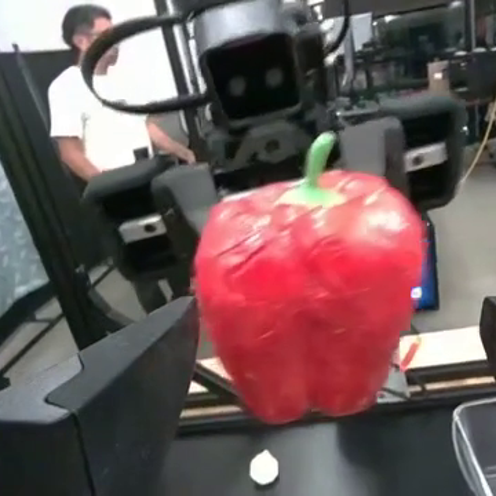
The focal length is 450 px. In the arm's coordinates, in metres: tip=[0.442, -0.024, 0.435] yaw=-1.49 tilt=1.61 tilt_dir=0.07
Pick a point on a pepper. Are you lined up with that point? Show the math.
Pepper: pixel (310, 298)
Spot straight below the gripper: (352, 323)
Offset right in the image ~ -0.010 m
Offset up in the image ~ 0.001 m
Image right, in the arm's axes = (cos(yaw), sin(yaw)) = (cos(-1.49), sin(-1.49)) = (0.081, -0.997)
Image up, in the arm's axes = (-sin(yaw), cos(yaw)) = (0.997, 0.081)
Move = offset right * image right + offset up * image up = -0.010 * (0.081, -0.997) + 0.001 * (0.997, 0.081) = (0.000, 0.010) m
Goal = tip + move = (0.442, -0.024) + (0.000, 0.010) = (0.442, -0.014) m
Distance to move = sqrt(0.000**2 + 0.010**2) = 0.010 m
Lined up (within 0.02 m)? 0.010 < 0.02, so yes
